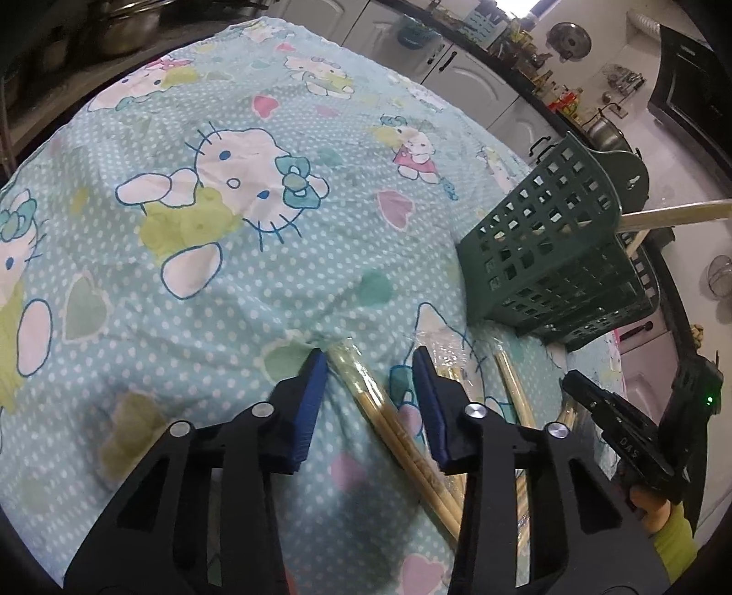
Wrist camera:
<question>Estimate depth: the surface at [422, 204]. A rough figure will do. Spell it out.</question>
<answer>Two hundred four millimetres</answer>
<question>Estimate how far from the lens the surface at [176, 371] is. A rough figure will do. Spell it out.</question>
<answer>Eighty-four millimetres</answer>
<question>Distance, the surface at [177, 206] to the surface at [569, 405]? A rough figure will do. Spell it out.</question>
<answer>Three hundred twenty millimetres</answer>
<question>How much is the distance from the surface at [176, 371] to the surface at [159, 223]? A rough figure will do. Spell it out.</question>
<answer>Sixty-eight millimetres</answer>
<question>Depth of the surface at [511, 82] from the viewer? A rough figure will do. Spell it out.</question>
<answer>Nine hundred seven millimetres</answer>
<question>Which has the larger depth value, the surface at [569, 405] or the surface at [159, 223]?</question>
<answer>The surface at [569, 405]</answer>
